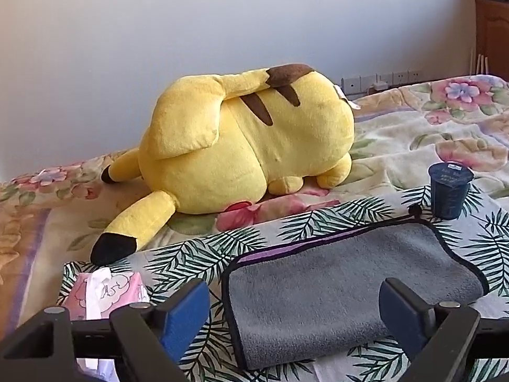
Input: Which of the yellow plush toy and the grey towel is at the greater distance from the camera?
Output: yellow plush toy
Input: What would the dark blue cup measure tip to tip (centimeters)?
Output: 8.4
